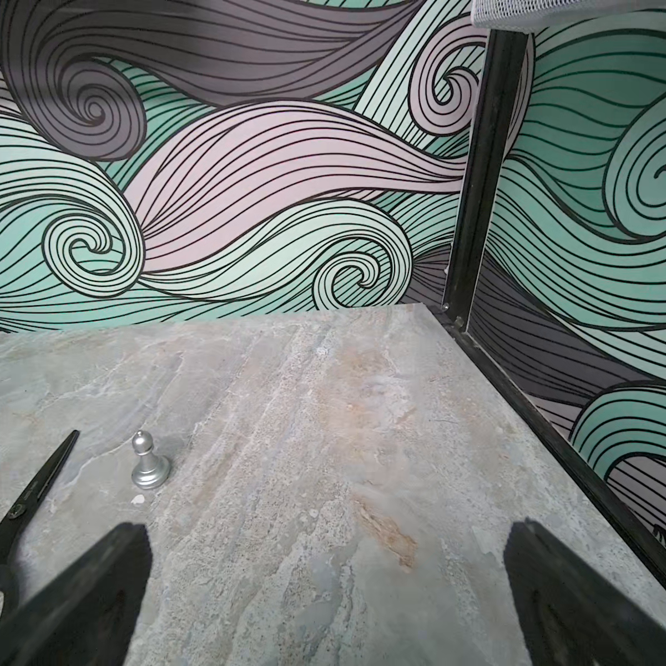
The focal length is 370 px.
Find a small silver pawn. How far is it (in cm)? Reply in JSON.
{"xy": [149, 464], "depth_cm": 26.7}
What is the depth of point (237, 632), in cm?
19.9
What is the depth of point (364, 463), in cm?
29.5
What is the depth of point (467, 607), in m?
0.21
